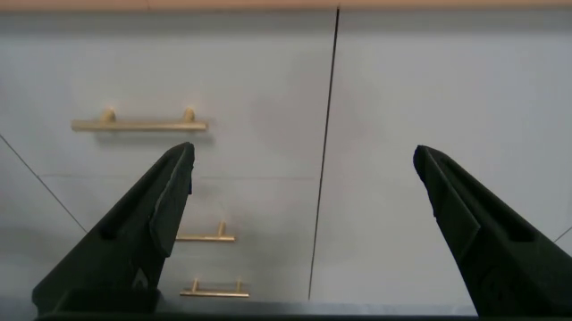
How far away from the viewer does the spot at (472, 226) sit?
8.4cm.
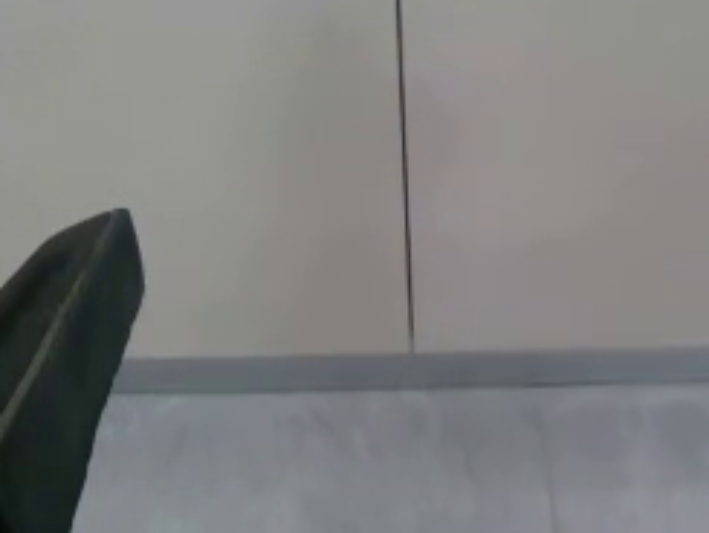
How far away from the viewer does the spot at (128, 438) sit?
96.6cm.
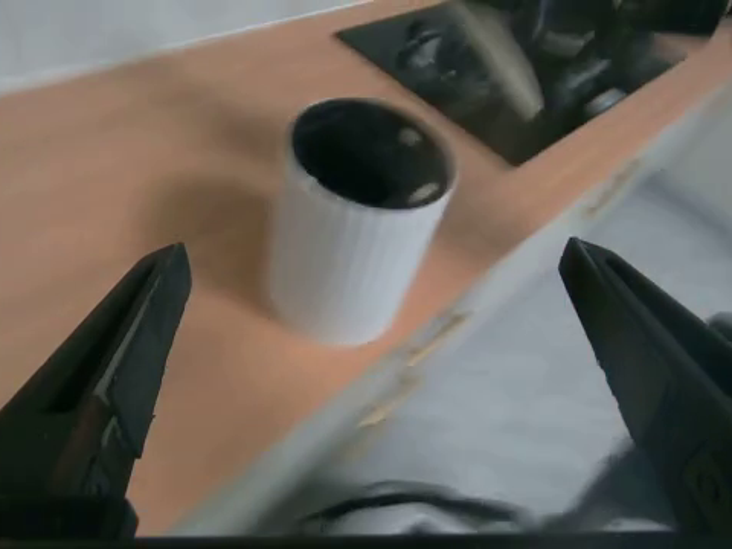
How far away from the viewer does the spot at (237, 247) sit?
58.4cm.
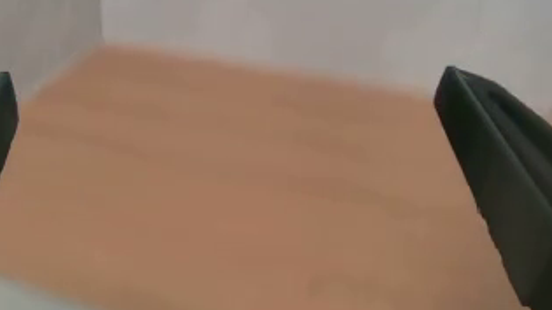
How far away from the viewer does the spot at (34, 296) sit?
55.4cm.
